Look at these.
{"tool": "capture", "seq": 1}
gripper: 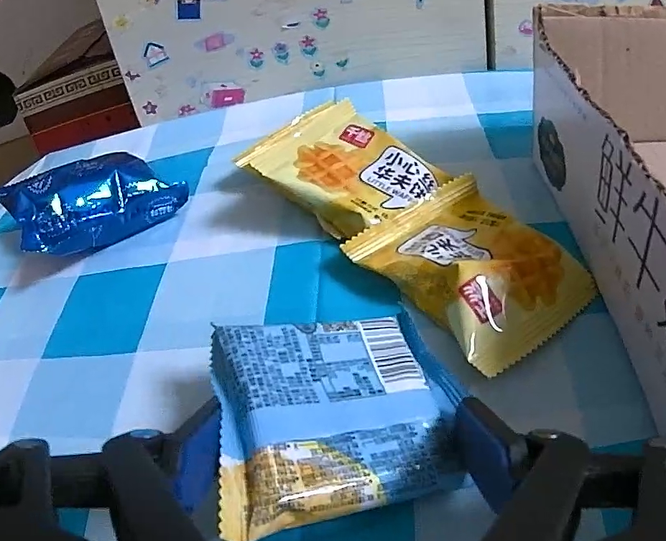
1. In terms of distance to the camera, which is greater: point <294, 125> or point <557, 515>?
Point <294, 125>.
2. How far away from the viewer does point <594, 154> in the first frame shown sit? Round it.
17 centimetres.
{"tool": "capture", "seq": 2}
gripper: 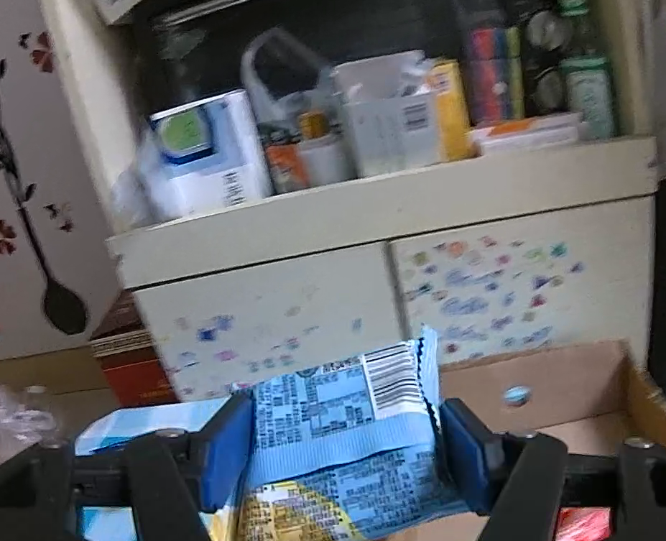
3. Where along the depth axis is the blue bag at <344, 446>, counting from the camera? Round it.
12 centimetres.
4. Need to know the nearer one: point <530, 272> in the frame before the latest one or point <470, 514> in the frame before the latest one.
Point <470, 514> in the frame before the latest one.
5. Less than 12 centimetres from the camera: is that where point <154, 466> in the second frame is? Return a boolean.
True
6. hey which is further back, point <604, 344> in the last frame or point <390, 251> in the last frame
Point <390, 251> in the last frame.
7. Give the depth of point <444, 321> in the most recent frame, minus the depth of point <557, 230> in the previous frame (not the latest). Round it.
29 centimetres.
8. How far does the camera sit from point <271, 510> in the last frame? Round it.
12 centimetres.
